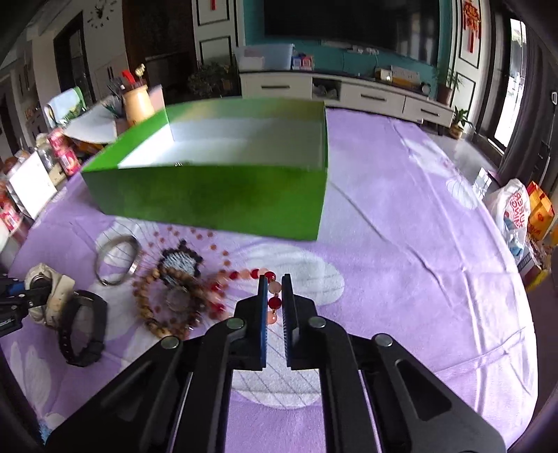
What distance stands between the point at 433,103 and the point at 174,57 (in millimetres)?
3658

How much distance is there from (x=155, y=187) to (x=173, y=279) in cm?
8.3

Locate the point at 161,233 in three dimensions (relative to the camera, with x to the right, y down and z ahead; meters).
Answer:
(-0.118, 0.008, 0.199)

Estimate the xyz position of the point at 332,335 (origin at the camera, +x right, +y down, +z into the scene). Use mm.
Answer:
(19, 36, 63)

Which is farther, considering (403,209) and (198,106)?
(198,106)

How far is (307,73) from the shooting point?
1.407 m

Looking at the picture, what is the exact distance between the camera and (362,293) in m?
0.152

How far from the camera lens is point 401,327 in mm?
129

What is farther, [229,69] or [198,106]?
[229,69]

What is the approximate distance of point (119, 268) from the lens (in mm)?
170

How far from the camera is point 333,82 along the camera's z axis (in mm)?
1505

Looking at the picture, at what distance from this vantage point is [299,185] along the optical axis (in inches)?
5.69

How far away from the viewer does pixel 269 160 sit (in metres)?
0.280

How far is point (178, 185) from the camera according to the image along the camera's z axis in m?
0.162

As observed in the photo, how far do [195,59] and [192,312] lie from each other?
93.22 inches

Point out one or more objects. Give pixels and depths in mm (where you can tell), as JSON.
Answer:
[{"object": "brown bead bracelet", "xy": [164, 302]}, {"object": "plastic bag", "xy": [513, 212]}, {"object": "open green box", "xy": [216, 199], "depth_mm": 168}]

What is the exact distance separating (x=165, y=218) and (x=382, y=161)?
0.997ft

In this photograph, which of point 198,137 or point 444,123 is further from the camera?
point 444,123
